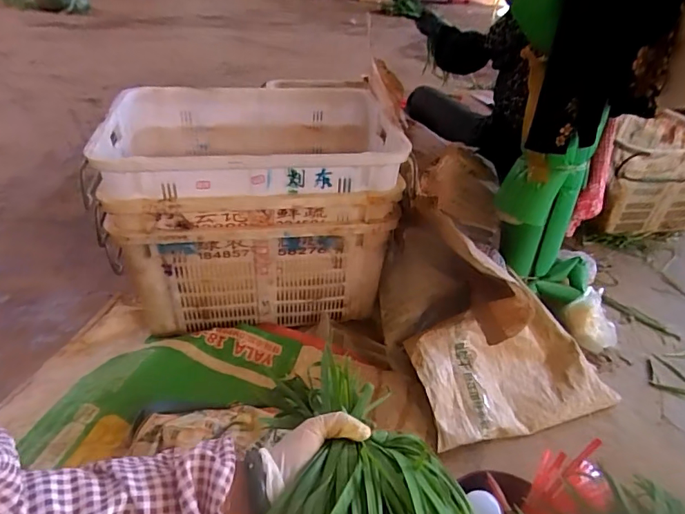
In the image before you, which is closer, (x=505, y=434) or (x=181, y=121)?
(x=505, y=434)

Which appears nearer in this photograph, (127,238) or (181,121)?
(127,238)

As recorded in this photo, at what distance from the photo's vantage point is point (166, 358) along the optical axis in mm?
1160

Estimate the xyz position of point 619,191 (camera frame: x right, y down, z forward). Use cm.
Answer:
(104.4, -24.8, 180.7)

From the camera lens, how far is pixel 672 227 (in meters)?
1.96

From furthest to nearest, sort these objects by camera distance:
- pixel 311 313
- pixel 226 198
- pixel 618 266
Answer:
pixel 618 266, pixel 311 313, pixel 226 198

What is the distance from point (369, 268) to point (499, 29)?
0.93 metres

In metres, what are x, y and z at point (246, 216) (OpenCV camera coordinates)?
(-0.211, -0.089, 1.058)

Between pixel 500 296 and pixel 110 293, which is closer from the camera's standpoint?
pixel 500 296

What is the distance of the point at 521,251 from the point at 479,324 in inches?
11.81

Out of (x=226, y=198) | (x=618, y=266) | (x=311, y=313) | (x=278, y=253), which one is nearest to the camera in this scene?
(x=226, y=198)

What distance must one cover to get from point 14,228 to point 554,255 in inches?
71.87

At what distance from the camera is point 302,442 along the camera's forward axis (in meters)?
0.43

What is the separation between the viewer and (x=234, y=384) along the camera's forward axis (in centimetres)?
109.3

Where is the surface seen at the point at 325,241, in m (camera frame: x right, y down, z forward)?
(-0.041, -0.037, 1.151)

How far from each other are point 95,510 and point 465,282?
0.98 m

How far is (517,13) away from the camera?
1384 millimetres

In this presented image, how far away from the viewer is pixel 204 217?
40.86 inches

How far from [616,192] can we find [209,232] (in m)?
1.54

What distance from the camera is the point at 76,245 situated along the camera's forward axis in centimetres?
162.3

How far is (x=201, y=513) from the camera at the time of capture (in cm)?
36.0

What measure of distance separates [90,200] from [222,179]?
0.27 meters

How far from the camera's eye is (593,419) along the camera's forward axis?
113.2 cm
